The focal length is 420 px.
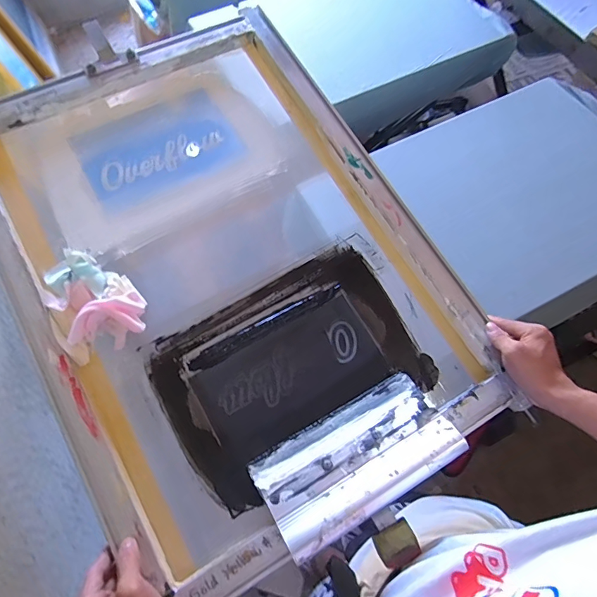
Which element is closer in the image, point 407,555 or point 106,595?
point 106,595

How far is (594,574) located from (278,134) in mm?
629

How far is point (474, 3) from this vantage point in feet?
3.352

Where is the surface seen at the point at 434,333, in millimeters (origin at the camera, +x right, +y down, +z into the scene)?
(190, 49, 587)

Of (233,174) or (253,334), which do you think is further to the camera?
(233,174)

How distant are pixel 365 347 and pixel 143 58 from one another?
1.849 feet

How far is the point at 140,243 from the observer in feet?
1.955

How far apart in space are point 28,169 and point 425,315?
61.2cm

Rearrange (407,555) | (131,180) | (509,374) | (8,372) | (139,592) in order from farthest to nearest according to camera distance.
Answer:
1. (8,372)
2. (131,180)
3. (509,374)
4. (407,555)
5. (139,592)

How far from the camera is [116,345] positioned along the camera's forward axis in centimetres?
54.1

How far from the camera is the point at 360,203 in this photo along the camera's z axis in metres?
0.639

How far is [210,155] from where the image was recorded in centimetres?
64.9

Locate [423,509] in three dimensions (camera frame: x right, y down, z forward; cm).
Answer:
(18.0, 30.3, 60.6)

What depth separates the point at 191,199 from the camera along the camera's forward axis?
628 millimetres

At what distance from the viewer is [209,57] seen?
2.307 ft

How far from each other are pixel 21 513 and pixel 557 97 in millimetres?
1259

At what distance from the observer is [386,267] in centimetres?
61.3

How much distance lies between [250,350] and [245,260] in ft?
0.460

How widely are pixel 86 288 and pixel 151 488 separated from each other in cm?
25.7

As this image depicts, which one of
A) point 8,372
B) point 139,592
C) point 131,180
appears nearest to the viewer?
point 139,592

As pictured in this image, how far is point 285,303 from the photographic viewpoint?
1.914ft

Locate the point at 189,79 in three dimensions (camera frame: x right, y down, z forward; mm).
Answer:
(-179, -358, 689)
